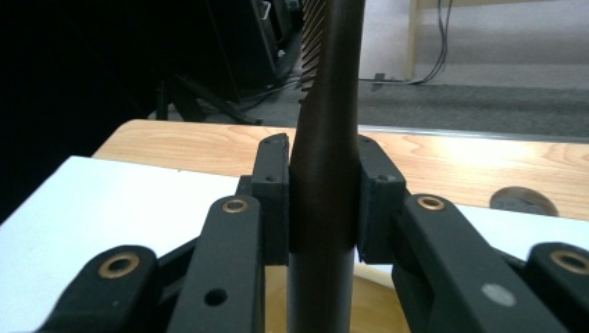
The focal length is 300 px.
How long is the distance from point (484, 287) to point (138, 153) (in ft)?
1.533

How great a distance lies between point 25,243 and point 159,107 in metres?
1.127

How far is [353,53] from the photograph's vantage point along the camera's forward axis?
0.085 m

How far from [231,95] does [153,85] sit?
0.351 m

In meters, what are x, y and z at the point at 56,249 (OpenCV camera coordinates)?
(-0.257, 0.090, 0.324)

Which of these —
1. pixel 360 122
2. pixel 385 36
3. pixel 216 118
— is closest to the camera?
pixel 360 122

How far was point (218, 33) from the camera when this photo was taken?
3.816 ft

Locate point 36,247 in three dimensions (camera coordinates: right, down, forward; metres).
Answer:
(-0.285, 0.090, 0.332)

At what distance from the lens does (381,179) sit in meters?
0.081

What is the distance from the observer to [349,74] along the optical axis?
0.282 feet

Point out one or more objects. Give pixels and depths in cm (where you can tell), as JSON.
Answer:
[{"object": "dark comb", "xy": [327, 139], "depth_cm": 8.6}, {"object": "cup", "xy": [375, 278]}]

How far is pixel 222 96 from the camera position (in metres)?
1.413

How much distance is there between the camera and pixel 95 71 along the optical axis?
3.608ft

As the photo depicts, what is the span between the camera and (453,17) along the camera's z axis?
5.590ft

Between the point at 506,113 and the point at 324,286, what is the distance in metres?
1.383

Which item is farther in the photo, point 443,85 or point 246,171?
point 443,85

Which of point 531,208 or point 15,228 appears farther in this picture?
point 15,228

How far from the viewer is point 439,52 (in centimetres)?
152.4
